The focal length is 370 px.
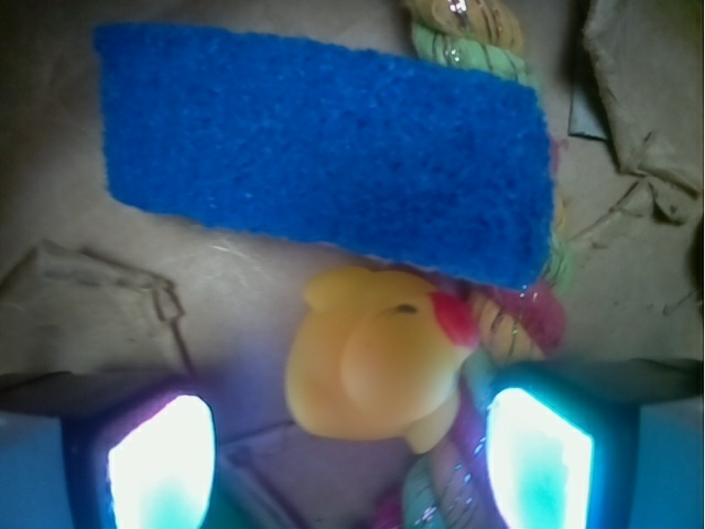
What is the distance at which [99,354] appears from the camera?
0.074 m

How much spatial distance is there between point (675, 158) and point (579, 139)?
0.078 ft

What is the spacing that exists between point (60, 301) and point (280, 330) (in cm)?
4.7

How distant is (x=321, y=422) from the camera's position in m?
0.069

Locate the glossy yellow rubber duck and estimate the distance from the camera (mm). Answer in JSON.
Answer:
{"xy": [369, 363], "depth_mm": 68}

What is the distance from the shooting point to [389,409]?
6.8 cm

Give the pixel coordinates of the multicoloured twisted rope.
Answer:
(518, 325)

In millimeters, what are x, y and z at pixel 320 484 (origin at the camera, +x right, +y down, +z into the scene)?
(-3, 46, 76)

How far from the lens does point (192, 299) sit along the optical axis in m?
0.076

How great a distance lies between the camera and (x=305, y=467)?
0.249 feet

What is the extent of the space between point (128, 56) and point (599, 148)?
3.67 inches

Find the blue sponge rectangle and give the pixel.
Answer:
(320, 139)

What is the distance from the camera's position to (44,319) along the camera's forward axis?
73mm

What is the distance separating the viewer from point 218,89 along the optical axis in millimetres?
56

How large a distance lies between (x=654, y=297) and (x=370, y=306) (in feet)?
0.211

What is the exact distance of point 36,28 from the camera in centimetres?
5.8

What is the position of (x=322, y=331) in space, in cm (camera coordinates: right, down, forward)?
(-0.3, 1.2, 7.1)
